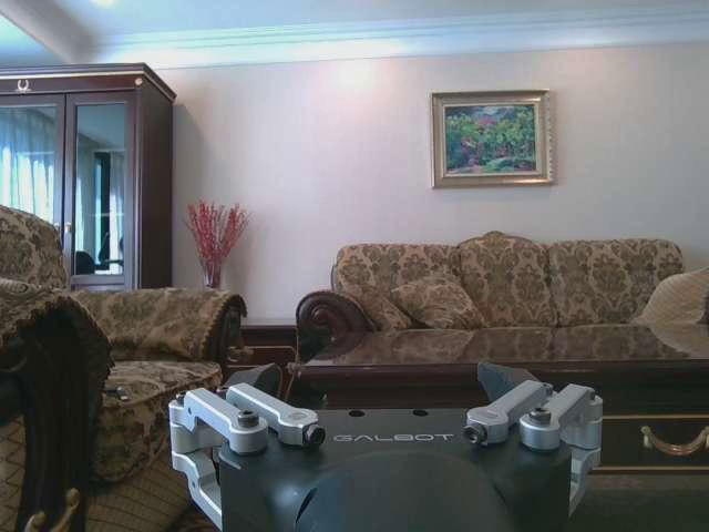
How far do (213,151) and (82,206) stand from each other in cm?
88.6

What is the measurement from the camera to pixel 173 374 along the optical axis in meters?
1.10

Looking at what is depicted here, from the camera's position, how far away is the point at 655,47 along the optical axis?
2.89 m

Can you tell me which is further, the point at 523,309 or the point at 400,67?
the point at 400,67

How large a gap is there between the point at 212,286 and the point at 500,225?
1.87 m

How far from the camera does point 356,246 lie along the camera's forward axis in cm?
265.1

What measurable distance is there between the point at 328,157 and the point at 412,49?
0.95 m

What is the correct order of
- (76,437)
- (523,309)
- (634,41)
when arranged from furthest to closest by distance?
1. (634,41)
2. (523,309)
3. (76,437)

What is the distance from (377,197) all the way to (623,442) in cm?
231.8

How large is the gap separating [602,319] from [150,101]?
297.5cm

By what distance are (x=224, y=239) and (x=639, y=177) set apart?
2.75 m

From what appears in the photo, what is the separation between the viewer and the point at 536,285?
252.8cm

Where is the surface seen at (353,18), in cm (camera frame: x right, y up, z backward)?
(-1.3, 171.7, -291.9)

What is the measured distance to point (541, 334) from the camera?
50.89 inches

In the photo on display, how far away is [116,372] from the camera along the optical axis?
106.1cm

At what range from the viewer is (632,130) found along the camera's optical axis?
286.3 centimetres

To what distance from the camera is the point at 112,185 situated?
2647 millimetres

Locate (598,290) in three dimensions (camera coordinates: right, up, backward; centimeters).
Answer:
(137.7, -10.1, -245.9)

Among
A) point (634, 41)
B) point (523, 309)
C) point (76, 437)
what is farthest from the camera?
point (634, 41)

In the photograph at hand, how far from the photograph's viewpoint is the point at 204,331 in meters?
1.37

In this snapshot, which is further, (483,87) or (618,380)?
(483,87)

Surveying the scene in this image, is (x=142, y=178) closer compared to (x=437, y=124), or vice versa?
(x=142, y=178)

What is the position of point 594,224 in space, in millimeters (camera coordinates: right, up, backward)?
(1562, 318, -2839)
